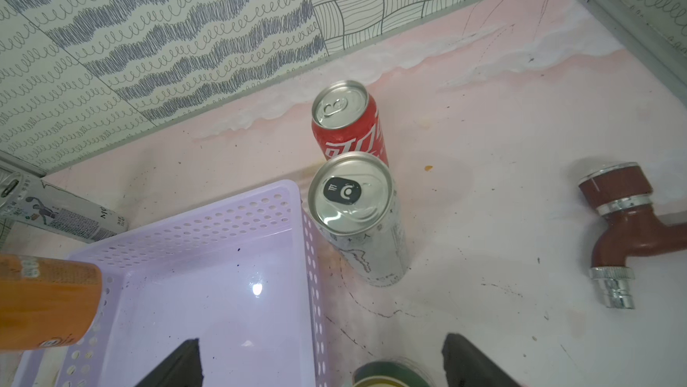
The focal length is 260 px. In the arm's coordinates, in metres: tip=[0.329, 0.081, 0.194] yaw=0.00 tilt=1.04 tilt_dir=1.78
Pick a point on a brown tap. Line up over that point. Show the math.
Brown tap: pixel (620, 223)
Going straight down, the gripper lands at: (385, 363)
Error right in the picture ≈ 0.200 m
Error up in the picture ≈ 0.090 m
Picture right, in the arm's axes = (cos(yaw), sin(yaw)) = (cos(0.00), sin(0.00)) = (1.000, 0.000)
Picture up, in the arm's axes = (-sin(yaw), cos(yaw)) = (0.000, 1.000)
Move = error right * picture right + error up * picture up = 0.200 * (1.000, 0.000) + 0.090 * (0.000, 1.000) = (0.200, 0.090) m
New position = tip + move = (0.329, 0.081) + (0.200, 0.090) = (0.529, 0.171) m
Distance to move = sqrt(0.200^2 + 0.090^2) = 0.219 m
Lined up already (within 0.02 m)? 0.219 >= 0.02, so no
